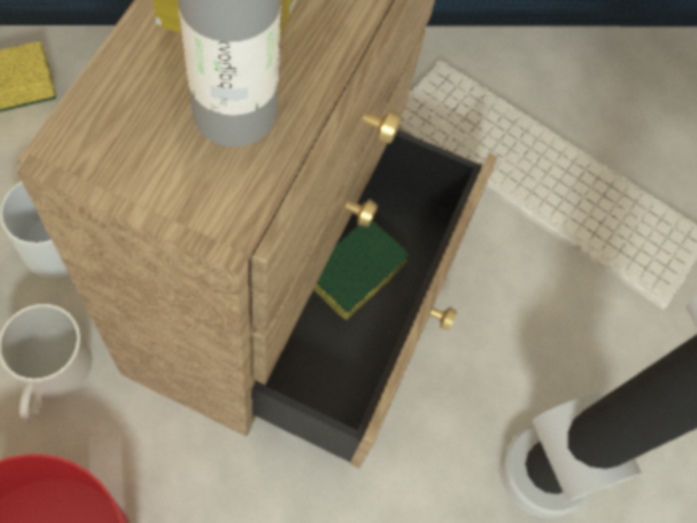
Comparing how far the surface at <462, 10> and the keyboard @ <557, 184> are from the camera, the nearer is the keyboard @ <557, 184>.
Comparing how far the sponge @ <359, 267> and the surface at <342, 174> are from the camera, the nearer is the surface at <342, 174>.
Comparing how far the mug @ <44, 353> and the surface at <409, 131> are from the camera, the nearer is the mug @ <44, 353>.
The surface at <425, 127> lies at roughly 46.0 in from the camera.
